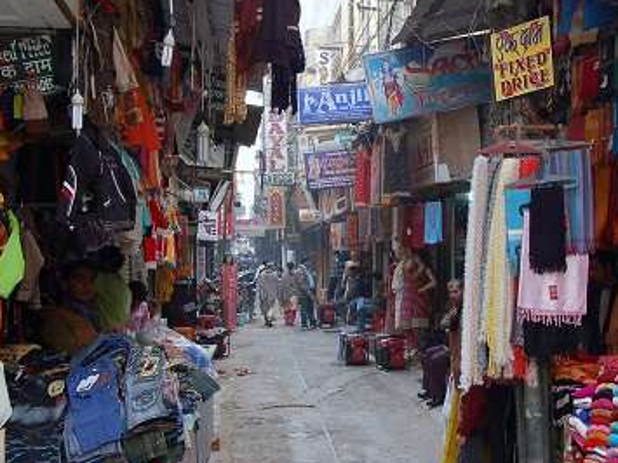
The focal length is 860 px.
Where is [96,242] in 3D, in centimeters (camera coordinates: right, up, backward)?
(-131, -7, -557)

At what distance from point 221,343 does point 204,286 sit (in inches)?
166

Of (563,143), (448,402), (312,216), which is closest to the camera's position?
(563,143)

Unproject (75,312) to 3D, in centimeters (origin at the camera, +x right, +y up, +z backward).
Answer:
(-176, -62, -682)

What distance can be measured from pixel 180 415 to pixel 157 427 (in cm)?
36

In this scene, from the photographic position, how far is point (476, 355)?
6.19m

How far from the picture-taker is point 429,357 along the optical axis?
11.7 m

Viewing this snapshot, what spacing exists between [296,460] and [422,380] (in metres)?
4.76

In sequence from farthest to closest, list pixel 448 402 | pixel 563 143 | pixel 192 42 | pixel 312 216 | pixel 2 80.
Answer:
pixel 312 216 > pixel 192 42 > pixel 448 402 > pixel 563 143 > pixel 2 80

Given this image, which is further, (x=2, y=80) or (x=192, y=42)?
(x=192, y=42)

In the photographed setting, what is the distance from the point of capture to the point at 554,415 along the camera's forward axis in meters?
6.11

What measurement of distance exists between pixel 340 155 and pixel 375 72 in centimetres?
1061

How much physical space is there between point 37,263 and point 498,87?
361cm

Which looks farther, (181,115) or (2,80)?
(181,115)

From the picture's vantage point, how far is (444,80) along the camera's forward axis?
439 inches

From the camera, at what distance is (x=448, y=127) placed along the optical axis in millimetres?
12325

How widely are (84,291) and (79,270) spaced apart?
185 mm

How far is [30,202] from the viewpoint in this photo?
6.18m

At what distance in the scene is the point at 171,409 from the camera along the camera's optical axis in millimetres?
5394

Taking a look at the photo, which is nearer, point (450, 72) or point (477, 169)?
point (477, 169)

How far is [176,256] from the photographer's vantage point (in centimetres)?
1390

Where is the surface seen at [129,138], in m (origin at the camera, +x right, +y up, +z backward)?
(-1.42, 0.75, -7.19)

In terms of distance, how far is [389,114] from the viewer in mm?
11325
